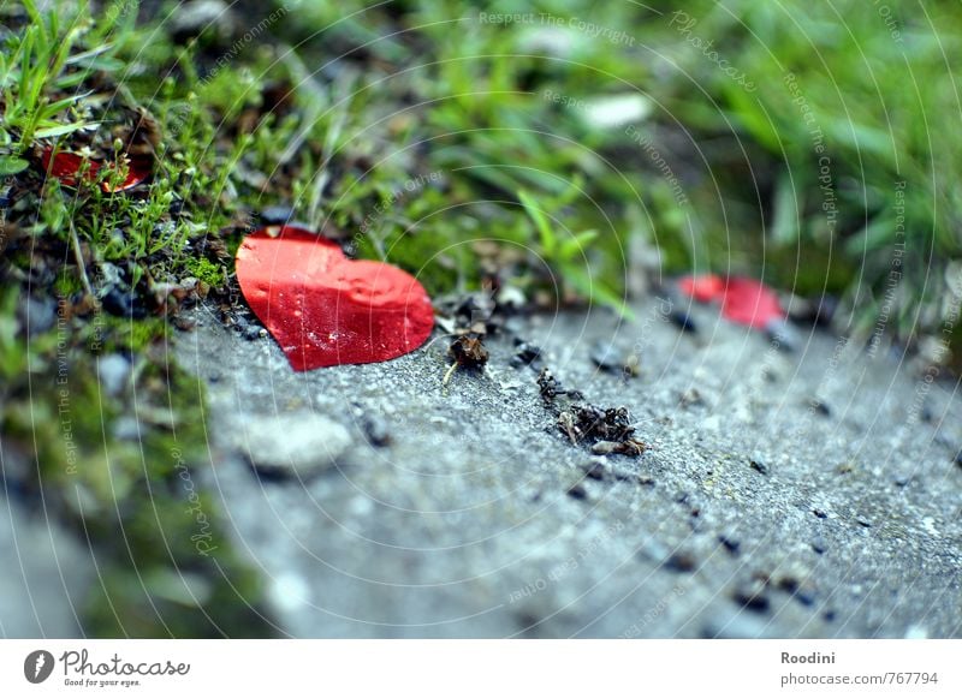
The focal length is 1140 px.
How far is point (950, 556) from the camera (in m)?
0.233
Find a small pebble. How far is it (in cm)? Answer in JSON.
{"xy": [292, 443], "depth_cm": 20.7}
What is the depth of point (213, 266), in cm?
23.0
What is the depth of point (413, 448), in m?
0.217
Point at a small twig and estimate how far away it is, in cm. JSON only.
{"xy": [79, 262], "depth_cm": 21.6}
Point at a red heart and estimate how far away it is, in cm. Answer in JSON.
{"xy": [331, 300], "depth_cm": 23.4}
